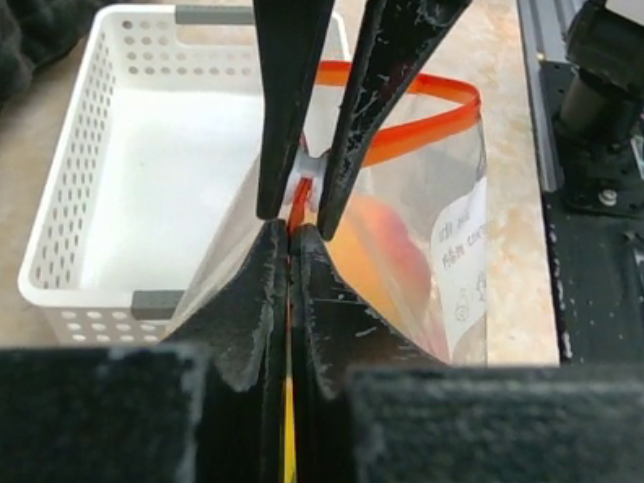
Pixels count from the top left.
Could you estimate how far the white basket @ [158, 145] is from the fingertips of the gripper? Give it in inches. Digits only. 16.2
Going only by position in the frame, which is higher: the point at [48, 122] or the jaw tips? the point at [48, 122]
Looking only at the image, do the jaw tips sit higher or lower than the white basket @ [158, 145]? lower
